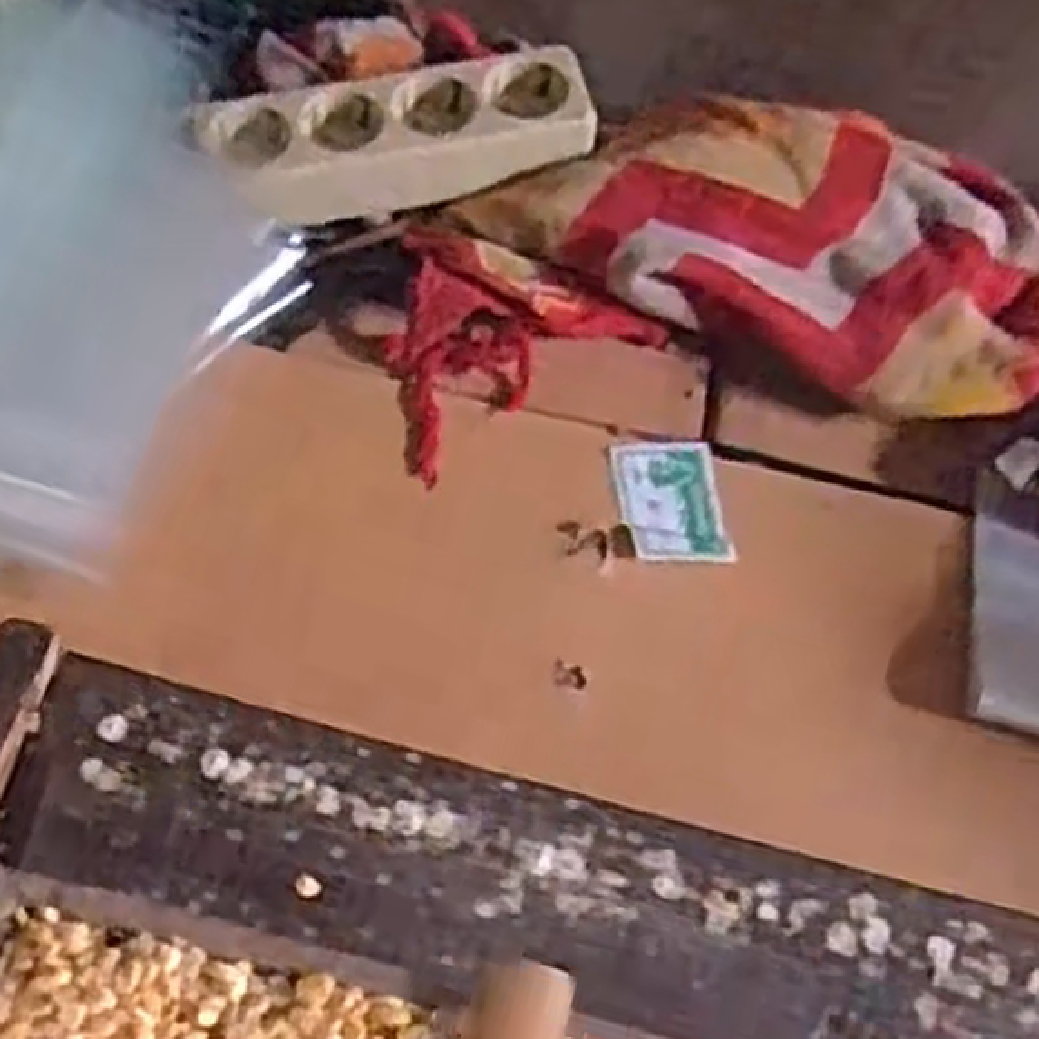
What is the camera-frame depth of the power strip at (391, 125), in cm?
67.8
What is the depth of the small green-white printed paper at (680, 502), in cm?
63.9
